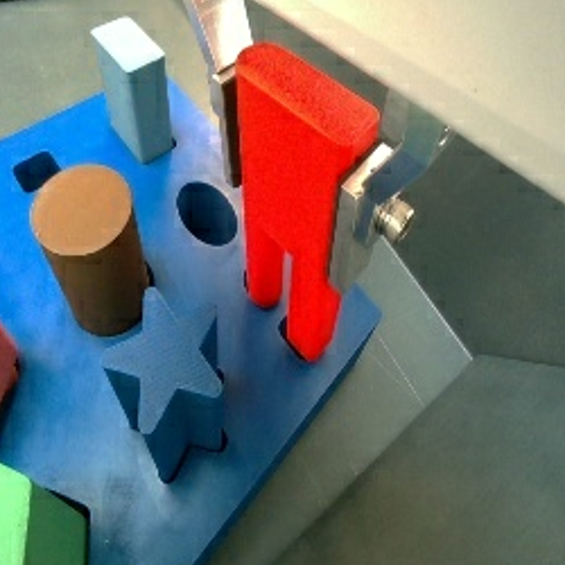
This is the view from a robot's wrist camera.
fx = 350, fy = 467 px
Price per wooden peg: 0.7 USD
[request] From the camera's point of view, is the spot at pixel (x=371, y=64) more than 18 cm away?
[reply] no
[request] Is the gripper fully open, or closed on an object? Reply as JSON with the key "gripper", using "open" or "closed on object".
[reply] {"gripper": "closed on object"}
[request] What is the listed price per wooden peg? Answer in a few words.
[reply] 0.7 USD
[request] Depth-wise, which is further back, the spot at pixel (x=105, y=459) or the spot at pixel (x=41, y=294)?
[reply] spot at pixel (x=41, y=294)
[request] What distance separates the blue board at (x=288, y=419) from the camera, in cm? A rough figure will do. Leave out the unit.
[reply] 17
[request] I need to know which of the spot at pixel (x=12, y=98) and the spot at pixel (x=502, y=315) is farther from the camera.
[reply] spot at pixel (x=12, y=98)
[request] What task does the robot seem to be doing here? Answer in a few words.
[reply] Placing or removing shaped pegs
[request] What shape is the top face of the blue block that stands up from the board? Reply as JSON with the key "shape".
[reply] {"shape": "star"}
